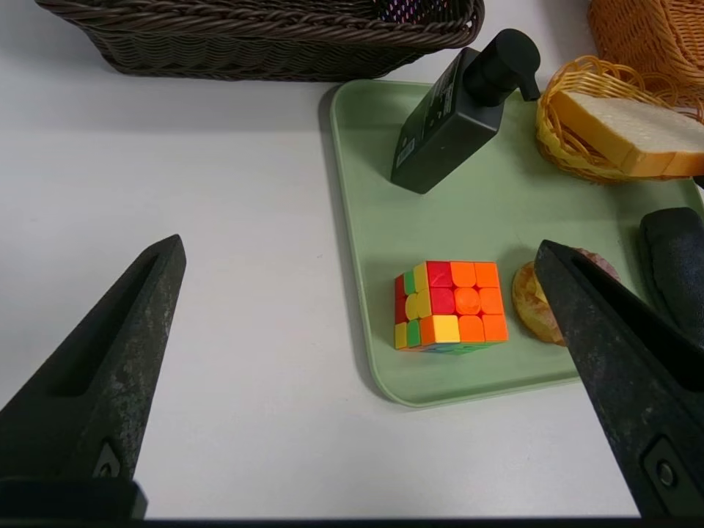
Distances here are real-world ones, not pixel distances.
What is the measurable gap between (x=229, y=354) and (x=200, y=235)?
8.7 centimetres

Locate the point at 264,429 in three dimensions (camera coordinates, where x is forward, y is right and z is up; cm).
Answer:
(30.7, -5.8, -10.9)

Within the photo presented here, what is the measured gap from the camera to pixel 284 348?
0.327 metres

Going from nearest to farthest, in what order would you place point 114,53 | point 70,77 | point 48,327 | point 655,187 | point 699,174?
1. point 48,327
2. point 114,53
3. point 70,77
4. point 699,174
5. point 655,187

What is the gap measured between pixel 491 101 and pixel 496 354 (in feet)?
0.622

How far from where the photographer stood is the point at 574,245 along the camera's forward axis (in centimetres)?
43.7

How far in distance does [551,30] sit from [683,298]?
307 millimetres

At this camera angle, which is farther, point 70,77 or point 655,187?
point 655,187

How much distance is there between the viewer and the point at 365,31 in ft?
0.991

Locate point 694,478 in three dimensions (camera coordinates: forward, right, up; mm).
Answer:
(74, 52, -33)

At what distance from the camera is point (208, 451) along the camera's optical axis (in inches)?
11.50

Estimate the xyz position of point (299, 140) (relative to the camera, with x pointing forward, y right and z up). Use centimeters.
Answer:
(38.0, -4.3, 9.9)

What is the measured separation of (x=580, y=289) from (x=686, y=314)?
15.24 inches

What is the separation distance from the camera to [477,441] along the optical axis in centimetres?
35.3

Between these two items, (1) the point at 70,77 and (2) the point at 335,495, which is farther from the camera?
(1) the point at 70,77

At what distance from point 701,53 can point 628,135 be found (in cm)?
30.3

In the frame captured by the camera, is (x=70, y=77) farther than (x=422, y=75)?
No

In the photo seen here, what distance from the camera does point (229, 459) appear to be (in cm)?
29.5

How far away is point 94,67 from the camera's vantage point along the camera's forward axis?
1.123 feet

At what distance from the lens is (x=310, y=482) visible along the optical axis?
0.307m

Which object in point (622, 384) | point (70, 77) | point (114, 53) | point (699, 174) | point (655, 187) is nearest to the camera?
point (622, 384)

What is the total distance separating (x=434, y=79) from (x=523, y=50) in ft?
0.551

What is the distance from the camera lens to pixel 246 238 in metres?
0.341
